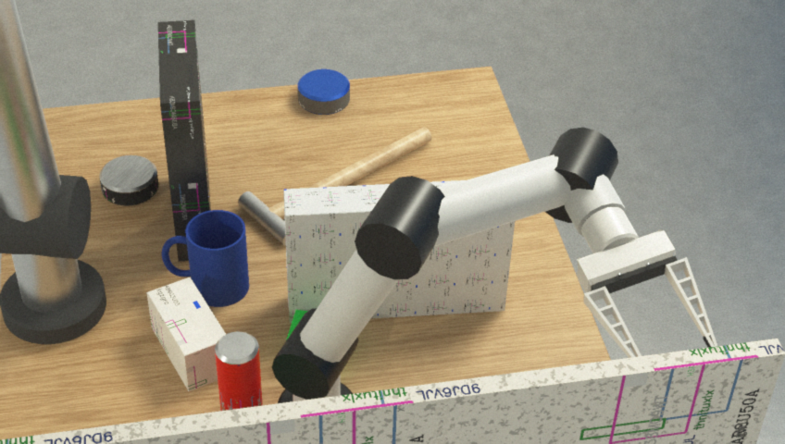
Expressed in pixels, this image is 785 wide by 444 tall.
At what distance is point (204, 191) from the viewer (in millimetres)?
1858

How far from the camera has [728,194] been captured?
3112mm

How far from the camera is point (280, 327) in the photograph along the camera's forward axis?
1852mm

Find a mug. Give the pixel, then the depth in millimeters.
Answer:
[214,266], 1825 millimeters

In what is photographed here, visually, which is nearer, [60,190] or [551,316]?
[60,190]

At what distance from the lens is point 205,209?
188.1 cm

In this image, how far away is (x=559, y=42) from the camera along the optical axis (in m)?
3.541

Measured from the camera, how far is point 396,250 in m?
1.409

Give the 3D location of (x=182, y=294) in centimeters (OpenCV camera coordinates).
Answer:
(-27.7, 9.6, 179.6)

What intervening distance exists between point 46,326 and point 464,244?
0.561 metres

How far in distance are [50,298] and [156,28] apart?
1.855 meters

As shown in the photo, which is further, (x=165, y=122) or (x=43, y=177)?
(x=165, y=122)

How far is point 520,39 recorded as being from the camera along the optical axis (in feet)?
11.634

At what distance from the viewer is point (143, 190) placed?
2011 millimetres

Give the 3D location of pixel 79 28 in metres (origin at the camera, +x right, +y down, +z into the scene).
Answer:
(-0.814, -0.504, 3.536)

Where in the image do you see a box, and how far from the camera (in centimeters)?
(186, 331), 174.7 centimeters

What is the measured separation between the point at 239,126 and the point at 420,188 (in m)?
0.794

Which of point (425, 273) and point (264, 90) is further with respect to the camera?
point (264, 90)

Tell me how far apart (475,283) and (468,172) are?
305mm
